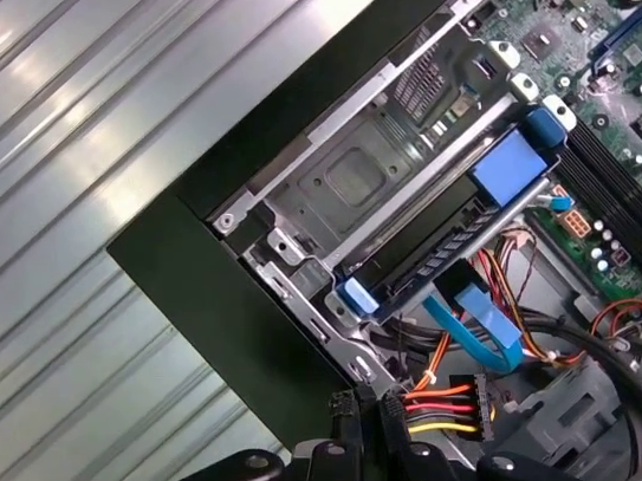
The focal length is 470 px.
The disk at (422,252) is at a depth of 8.0 in.
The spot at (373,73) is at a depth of 7.3 in.
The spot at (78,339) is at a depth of 14.5 in.
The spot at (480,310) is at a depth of 7.5 in.
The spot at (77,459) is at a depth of 14.5 in.
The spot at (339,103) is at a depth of 7.3 in.
